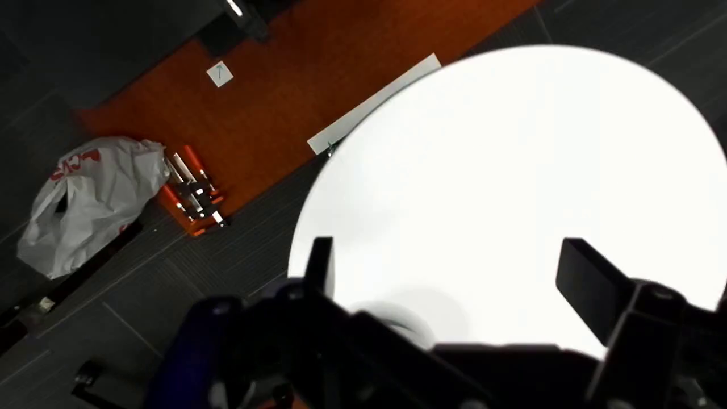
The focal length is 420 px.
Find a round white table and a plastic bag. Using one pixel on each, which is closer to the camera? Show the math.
Round white table: at (511, 142), depth ~ 49.6 cm
Plastic bag: at (97, 199), depth ~ 93.5 cm
Depths: 49.6 < 93.5
Closer: round white table
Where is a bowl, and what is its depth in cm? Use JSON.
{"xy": [406, 314], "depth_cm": 55.4}
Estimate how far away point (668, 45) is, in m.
1.21
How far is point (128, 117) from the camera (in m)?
1.12
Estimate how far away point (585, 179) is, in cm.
52.0
